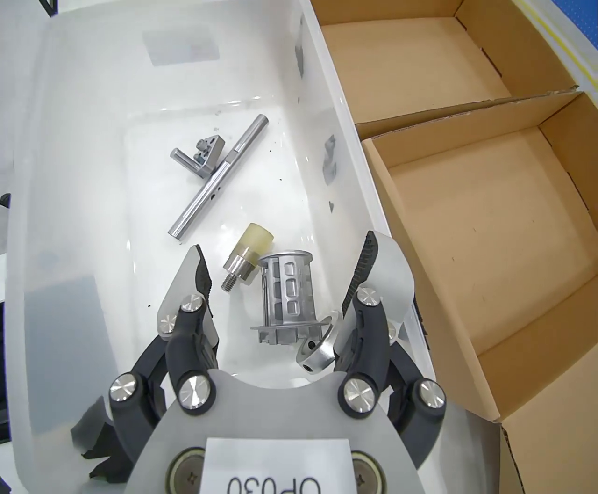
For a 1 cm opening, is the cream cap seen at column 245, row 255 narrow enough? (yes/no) No
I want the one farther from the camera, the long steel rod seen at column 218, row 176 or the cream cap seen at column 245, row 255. The long steel rod.
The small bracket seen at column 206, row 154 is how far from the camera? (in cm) About 21.5 cm.
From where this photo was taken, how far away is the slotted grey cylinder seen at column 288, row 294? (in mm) Looks like 161 mm.
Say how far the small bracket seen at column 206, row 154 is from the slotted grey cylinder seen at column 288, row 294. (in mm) Roughly 152 mm in a straight line.
